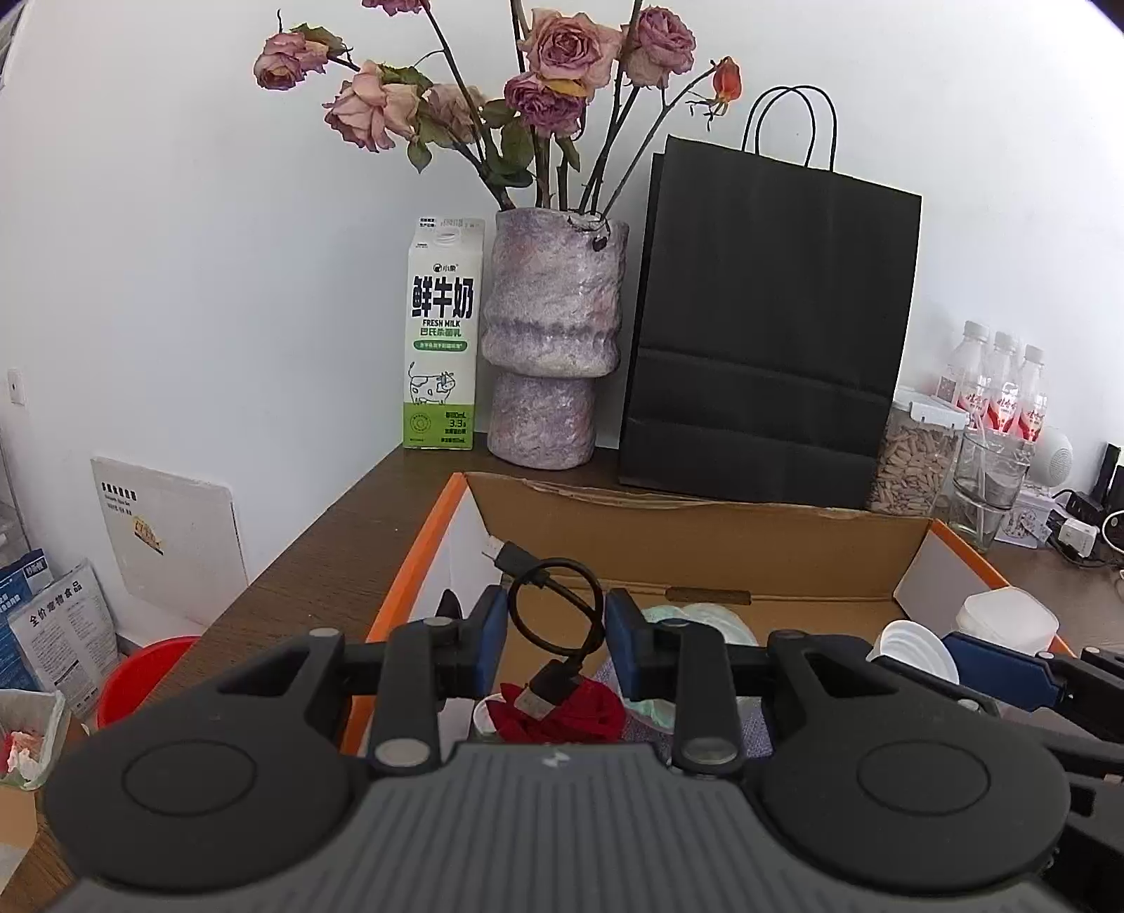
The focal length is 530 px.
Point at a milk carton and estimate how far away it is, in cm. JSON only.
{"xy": [447, 251], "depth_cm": 45.4}
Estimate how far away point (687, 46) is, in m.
0.293
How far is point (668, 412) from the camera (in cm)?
46.3
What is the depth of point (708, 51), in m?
0.419
